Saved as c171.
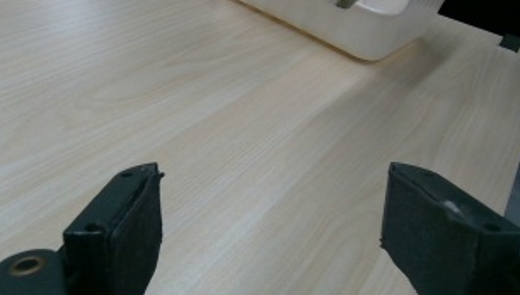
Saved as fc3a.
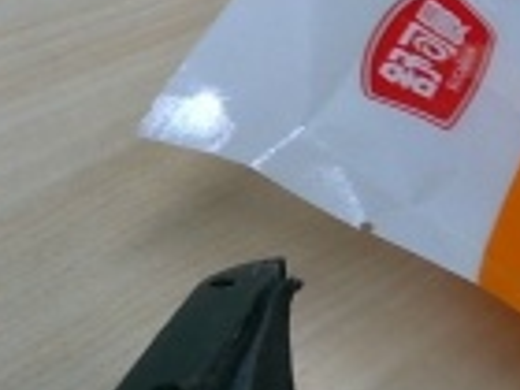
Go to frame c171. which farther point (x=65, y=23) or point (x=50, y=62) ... point (x=65, y=23)
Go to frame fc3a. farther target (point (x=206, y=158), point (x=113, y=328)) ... point (x=206, y=158)
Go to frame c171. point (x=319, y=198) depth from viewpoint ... 22 cm
